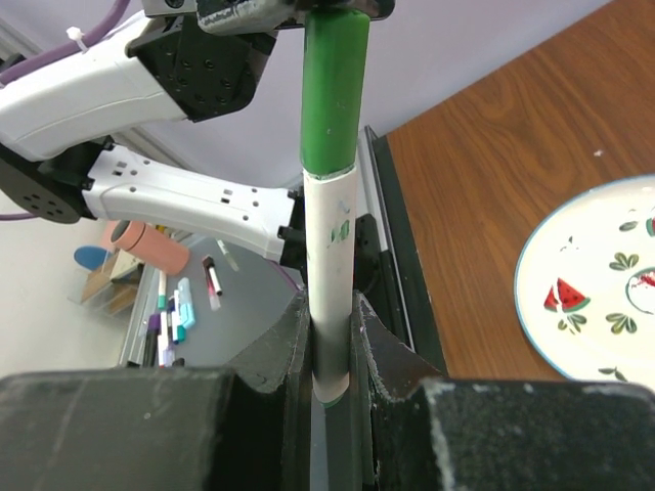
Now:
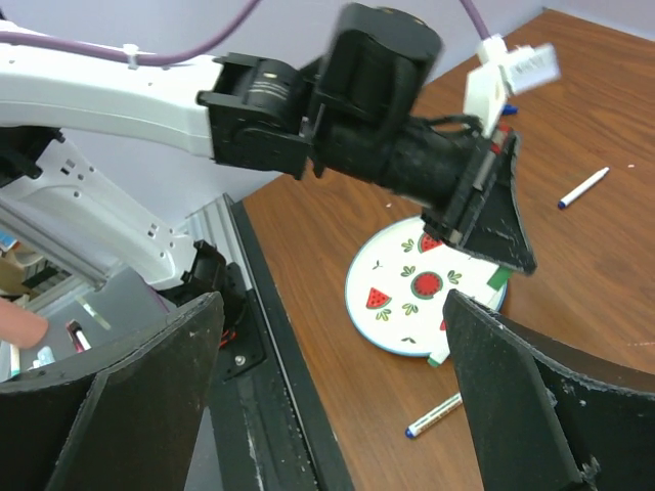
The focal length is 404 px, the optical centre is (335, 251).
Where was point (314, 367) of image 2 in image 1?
[457, 373]
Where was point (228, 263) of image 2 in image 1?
[362, 214]
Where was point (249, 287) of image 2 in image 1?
[384, 248]
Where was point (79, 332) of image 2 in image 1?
[211, 269]
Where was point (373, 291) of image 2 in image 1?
[559, 283]
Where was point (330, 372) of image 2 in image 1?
hidden
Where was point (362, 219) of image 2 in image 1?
[551, 172]
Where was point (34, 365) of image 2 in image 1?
[175, 296]
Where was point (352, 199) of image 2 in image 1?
[538, 142]
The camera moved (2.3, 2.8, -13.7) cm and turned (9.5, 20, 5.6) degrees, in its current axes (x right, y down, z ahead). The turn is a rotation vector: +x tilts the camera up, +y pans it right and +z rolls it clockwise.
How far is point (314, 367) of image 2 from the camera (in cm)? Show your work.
In image 1: (457, 373)
Lens distortion: small
Without the rotation = (457, 373) rotated by (-9.5, -20, -5.6) degrees = (330, 437)
Disparity in y = 437 − 367 = 70 px
Pixels from centre = 437 − 251 = 186 px
Depth = (focal length × move down − pixels from centre × move ahead) ÷ disparity = (404 × 2.8 − 186 × (-13.7)) ÷ 70 = (1131.2 − (-2548.2)) ÷ 70 = 3679.4 ÷ 70 = 52.6 cm
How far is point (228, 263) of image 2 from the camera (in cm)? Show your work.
In image 1: (362, 214)
Lens distortion: small
Without the rotation = (362, 214) rotated by (-9.5, -20, -5.6) degrees = (217, 286)
Disparity in y = 286 − 263 = 23 px
Pixels from centre = 286 − 251 = 35 px
Depth = (focal length × move down − pixels from centre × move ahead) ÷ disparity = (404 × 2.8 − 35 × (-13.7)) ÷ 23 = (1131.2 − (-479.5)) ÷ 23 = 1610.7 ÷ 23 = 70.0 cm
